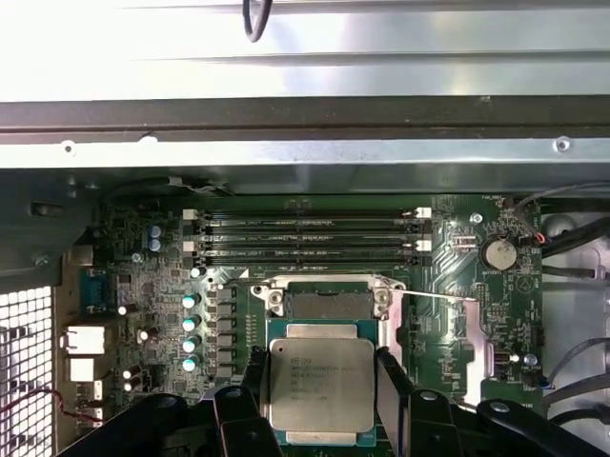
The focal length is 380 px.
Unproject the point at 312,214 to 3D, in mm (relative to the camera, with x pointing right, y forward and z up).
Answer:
(6, 252, 14)

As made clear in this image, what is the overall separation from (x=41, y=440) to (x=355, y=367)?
0.188 m

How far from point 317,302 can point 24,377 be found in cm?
16.9

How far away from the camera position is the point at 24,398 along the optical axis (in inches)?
7.77

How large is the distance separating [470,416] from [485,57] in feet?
0.865

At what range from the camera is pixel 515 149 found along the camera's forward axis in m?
0.103

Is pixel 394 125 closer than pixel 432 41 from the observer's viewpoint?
Yes

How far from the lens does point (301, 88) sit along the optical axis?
28.0 centimetres

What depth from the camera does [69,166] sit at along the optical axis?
10.7cm

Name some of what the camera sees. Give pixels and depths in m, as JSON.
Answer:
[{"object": "socket", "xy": [329, 305], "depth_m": 0.250}, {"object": "cpu", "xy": [321, 383], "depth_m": 0.152}]

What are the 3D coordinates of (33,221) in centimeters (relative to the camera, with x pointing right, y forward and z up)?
(-12.3, 17.0, 0.7)

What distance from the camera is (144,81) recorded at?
0.281 m

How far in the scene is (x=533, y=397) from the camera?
24.9 cm

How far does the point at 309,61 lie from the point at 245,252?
0.150 m

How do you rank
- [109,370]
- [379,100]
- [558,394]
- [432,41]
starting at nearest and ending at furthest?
[379,100], [558,394], [109,370], [432,41]

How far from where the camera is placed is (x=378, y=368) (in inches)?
5.62

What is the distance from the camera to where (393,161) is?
0.342 ft

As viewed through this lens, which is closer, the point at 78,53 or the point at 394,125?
the point at 394,125
